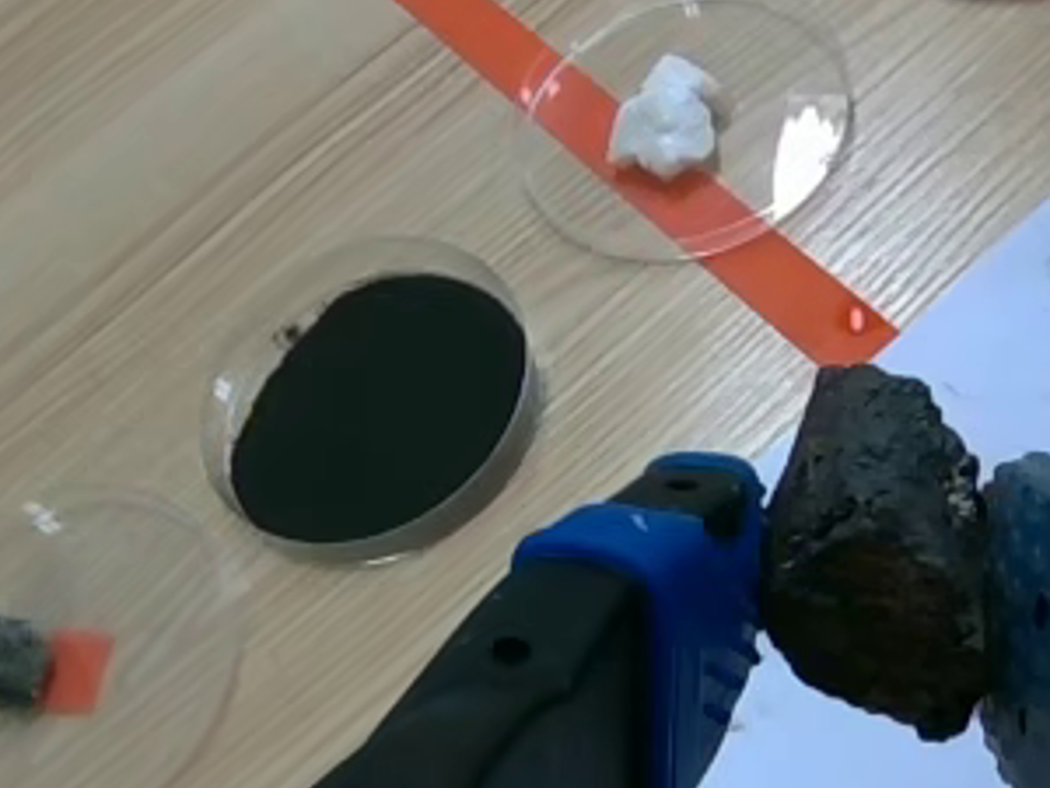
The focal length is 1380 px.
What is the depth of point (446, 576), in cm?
32.8
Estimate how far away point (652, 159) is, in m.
0.36
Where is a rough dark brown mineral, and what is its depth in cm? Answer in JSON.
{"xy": [880, 513], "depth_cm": 13.6}
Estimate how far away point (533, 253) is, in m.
0.36
